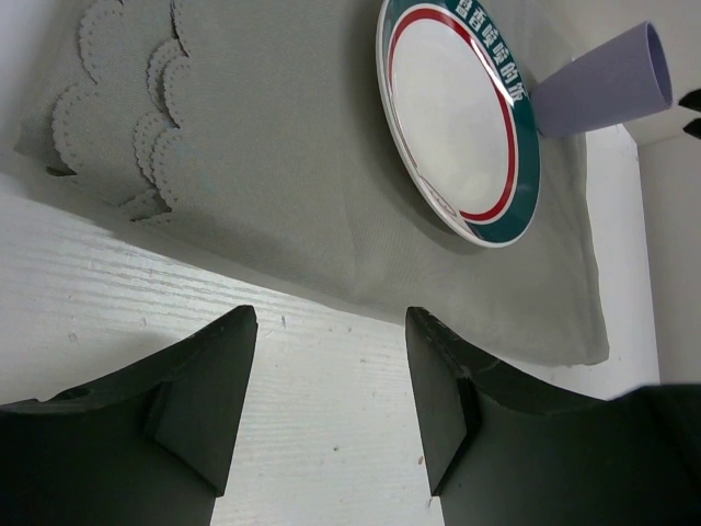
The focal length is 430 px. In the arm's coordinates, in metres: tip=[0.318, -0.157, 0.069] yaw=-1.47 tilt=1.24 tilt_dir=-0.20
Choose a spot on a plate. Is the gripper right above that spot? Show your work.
Plate: pixel (458, 110)
Going straight down, the gripper lands at: (247, 329)
Error right in the picture ≈ 0.155 m
Error up in the picture ≈ 0.173 m
Picture right, in the arm's axes = (cos(yaw), sin(yaw)) = (cos(-1.47), sin(-1.47)) = (0.101, -0.995)
Picture up, in the arm's axes = (-sin(yaw), cos(yaw)) = (0.995, 0.101)
Move = error right × picture right + error up × picture up = 0.155 × (0.101, -0.995) + 0.173 × (0.995, 0.101) = (0.188, -0.137) m
New position = tip + move = (0.318, -0.157) + (0.188, -0.137) = (0.506, -0.294) m
Distance to move = √(0.188² + (-0.137)²) = 0.233 m
Lined up (within 0.02 m)? 0.233 ≥ 0.02, so no
